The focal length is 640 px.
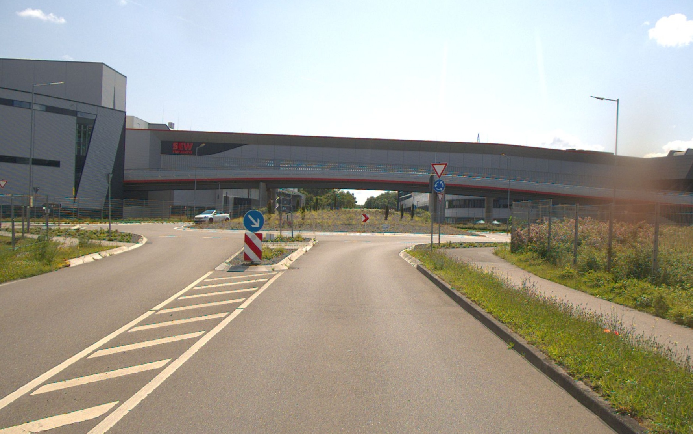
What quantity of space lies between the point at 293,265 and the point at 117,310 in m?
8.63

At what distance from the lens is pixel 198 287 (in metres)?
13.2

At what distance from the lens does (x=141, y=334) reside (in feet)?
26.5

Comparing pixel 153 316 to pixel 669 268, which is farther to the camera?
pixel 669 268

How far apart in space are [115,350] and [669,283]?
452 inches

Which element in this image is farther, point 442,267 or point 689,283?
point 442,267

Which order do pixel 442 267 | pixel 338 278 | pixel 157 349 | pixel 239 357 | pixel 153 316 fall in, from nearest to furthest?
pixel 239 357 < pixel 157 349 < pixel 153 316 < pixel 338 278 < pixel 442 267

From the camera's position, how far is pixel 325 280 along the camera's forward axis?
48.3 feet

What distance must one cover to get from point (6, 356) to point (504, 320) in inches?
239

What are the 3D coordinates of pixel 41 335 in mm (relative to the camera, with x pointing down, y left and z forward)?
(1406, 3804, 8034)

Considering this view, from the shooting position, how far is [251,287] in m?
13.2

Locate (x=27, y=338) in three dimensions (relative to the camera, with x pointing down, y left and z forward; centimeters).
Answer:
(141, 388, 784)

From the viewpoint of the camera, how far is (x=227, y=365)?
646 cm

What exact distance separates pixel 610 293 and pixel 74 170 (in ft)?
252

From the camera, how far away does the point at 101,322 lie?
892cm

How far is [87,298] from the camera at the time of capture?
11513 millimetres

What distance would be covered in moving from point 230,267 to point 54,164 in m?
68.4

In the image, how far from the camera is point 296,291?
12.7m

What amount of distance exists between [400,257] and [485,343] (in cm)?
1546

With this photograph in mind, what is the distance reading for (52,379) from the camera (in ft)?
19.6

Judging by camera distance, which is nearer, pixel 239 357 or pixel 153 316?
pixel 239 357

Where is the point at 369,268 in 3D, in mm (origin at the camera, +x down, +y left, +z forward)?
(1403, -648, 18116)

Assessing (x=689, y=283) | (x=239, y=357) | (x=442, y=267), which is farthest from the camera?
(x=442, y=267)
